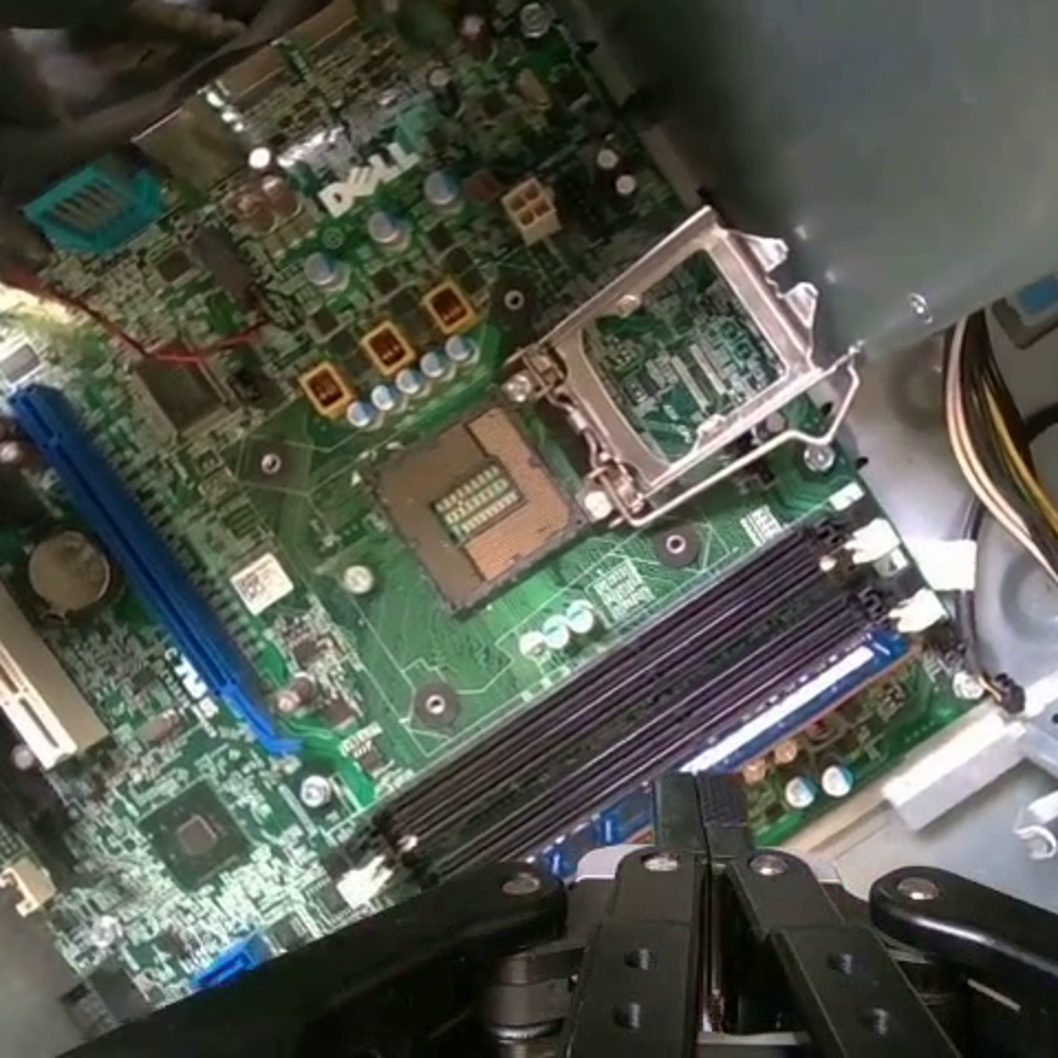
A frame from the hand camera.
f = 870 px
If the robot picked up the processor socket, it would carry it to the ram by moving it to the right in the frame.
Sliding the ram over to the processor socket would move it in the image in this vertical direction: up.
